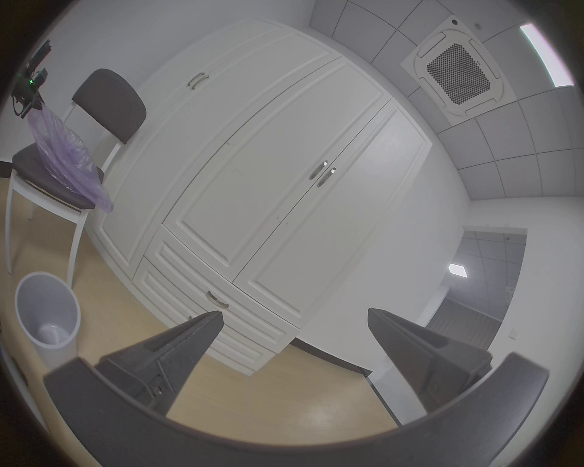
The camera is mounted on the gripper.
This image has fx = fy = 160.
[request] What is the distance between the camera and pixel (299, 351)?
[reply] 49.2 inches.
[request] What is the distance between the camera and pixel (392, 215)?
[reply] 27.1 inches.
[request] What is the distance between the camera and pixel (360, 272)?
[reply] 52.6 inches.
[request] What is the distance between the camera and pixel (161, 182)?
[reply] 21.4 inches.
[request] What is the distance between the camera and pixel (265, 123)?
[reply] 23.1 inches.
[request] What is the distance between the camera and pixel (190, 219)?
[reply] 22.7 inches.
